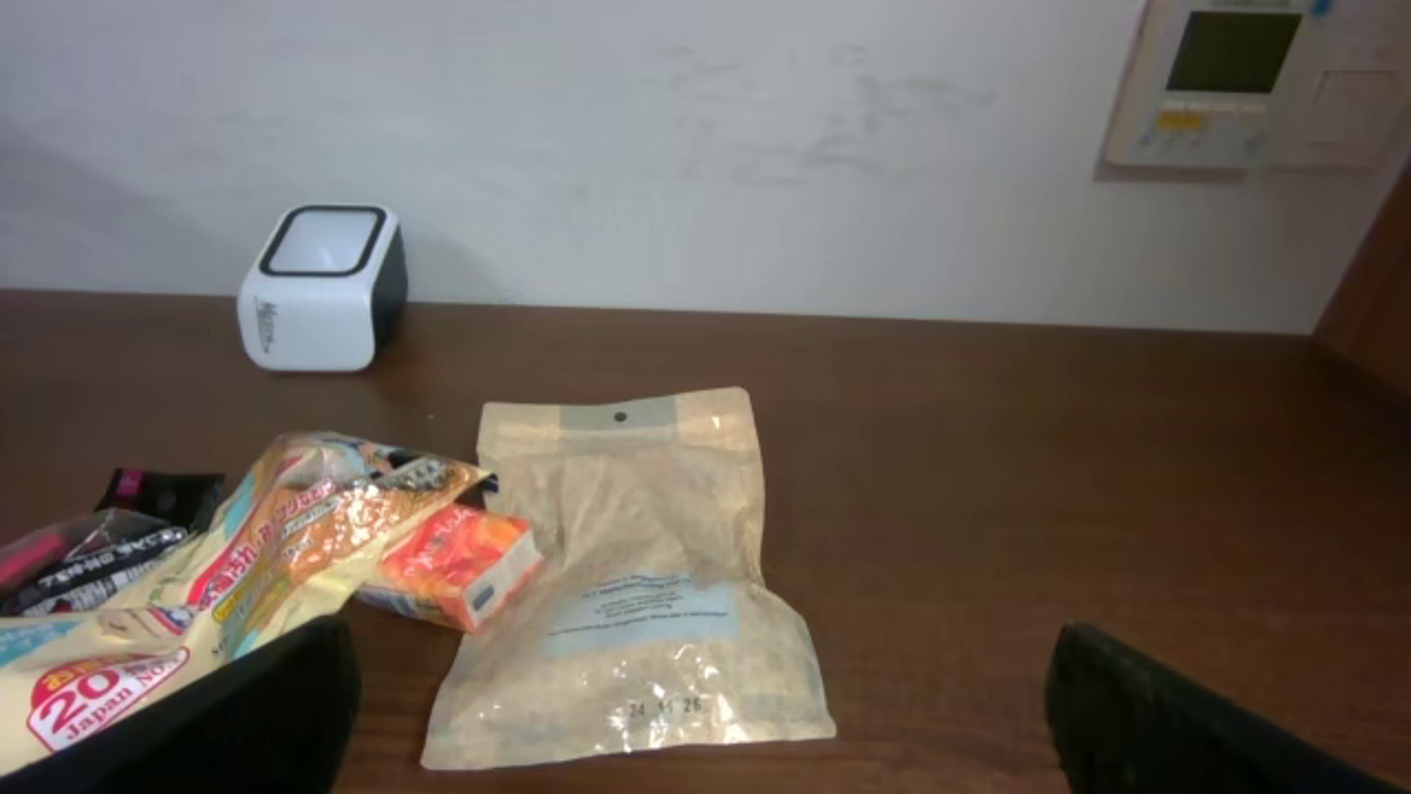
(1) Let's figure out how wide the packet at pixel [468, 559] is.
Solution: 5.6 cm
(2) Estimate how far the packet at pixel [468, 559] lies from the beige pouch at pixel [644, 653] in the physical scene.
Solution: 8.9 cm
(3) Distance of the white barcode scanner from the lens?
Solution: 48.4 cm
